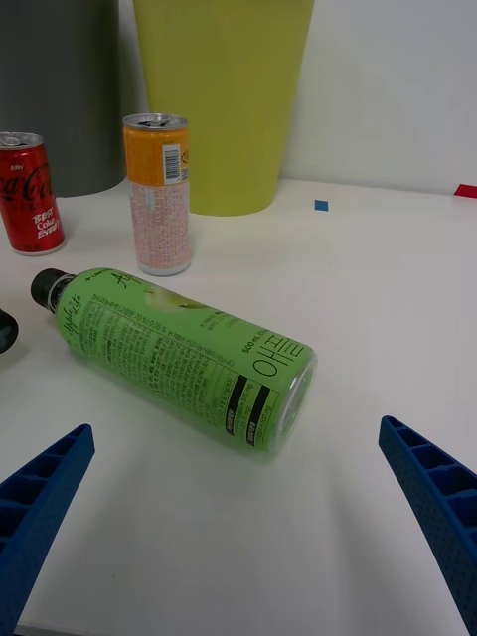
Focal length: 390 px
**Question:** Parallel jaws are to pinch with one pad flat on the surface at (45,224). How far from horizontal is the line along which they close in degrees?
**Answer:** 1°

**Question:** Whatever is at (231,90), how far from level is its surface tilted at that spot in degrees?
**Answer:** 85°

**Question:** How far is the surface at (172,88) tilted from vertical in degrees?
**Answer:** 6°

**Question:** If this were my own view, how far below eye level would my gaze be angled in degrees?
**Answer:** 38°

